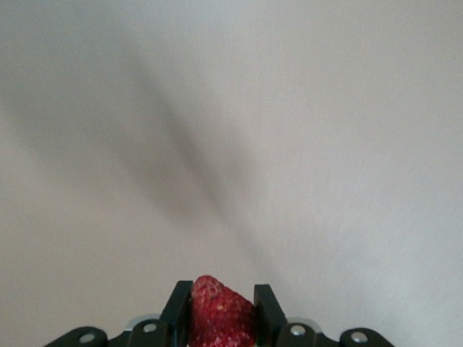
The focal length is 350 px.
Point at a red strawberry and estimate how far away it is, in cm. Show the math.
Location: (223, 317)
Edge pixels: (190, 319), (256, 323)
Span in the image = sqrt((256 - 190)^2 + (323 - 319)^2) = 66 px
Actual span ≈ 2.7 cm
Distance = focal length * actual span / span in the image = 350 * 2.7 / 66 = 14.3 cm
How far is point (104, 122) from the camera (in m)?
0.227
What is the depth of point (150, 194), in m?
0.236
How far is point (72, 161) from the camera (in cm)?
23.2
